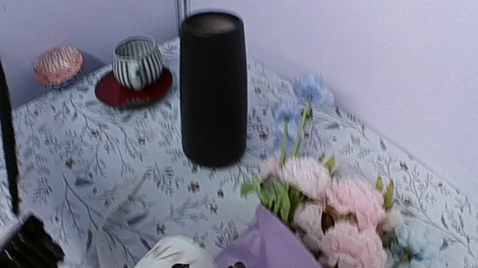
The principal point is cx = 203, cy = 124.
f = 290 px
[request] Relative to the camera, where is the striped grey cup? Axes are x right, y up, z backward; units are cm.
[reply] (-11.7, 10.0, -50.8)
